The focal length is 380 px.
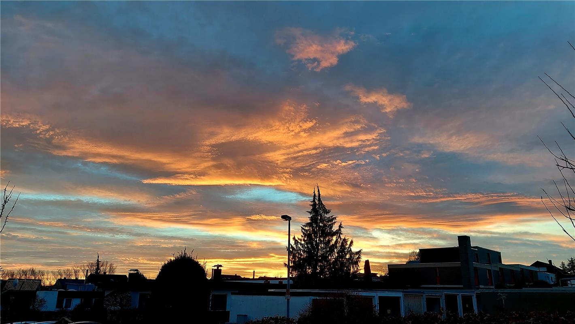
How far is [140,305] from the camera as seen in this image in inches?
1594

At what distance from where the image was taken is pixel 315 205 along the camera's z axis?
6894 centimetres

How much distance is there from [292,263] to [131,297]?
1231 inches

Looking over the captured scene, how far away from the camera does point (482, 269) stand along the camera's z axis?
67938 mm

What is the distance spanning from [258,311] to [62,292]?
3499 centimetres

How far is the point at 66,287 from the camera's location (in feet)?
219

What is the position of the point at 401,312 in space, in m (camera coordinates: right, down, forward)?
(10.32, 13.58, 34.09)

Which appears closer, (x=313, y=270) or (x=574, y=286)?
(x=574, y=286)

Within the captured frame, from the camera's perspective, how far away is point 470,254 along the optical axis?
64625 millimetres

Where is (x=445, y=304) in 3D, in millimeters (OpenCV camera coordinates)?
(17770, 16040, 42312)

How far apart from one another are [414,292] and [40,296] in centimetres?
4704

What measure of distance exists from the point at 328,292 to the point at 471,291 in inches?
1129

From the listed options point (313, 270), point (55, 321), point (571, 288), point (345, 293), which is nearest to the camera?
point (345, 293)

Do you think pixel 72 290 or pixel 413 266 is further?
pixel 413 266

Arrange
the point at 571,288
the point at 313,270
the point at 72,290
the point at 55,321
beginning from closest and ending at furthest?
the point at 55,321 → the point at 571,288 → the point at 72,290 → the point at 313,270

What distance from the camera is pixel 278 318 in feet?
71.4

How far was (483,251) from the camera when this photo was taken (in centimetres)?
7131

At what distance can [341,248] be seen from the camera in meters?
65.5

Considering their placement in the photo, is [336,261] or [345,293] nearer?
[345,293]

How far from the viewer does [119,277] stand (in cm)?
7812

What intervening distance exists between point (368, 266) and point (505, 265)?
101 feet

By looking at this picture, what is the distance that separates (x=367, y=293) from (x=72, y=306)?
4314 cm

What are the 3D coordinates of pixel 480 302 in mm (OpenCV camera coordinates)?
(26327, 19200, 51375)
